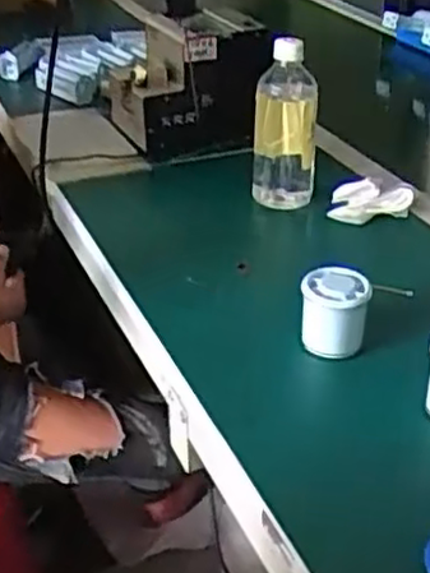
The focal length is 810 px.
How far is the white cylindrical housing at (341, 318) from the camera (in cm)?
69.3
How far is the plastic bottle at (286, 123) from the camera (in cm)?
91.5
